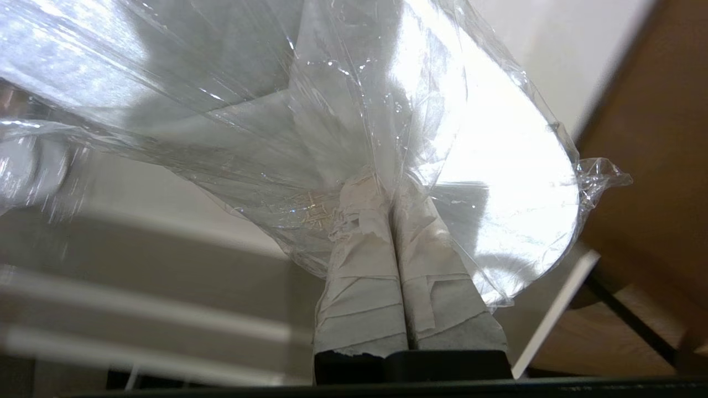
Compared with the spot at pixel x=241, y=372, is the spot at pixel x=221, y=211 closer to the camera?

no

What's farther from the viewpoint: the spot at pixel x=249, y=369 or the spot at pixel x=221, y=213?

spot at pixel x=221, y=213

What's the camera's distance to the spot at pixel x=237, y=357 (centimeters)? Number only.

36.8

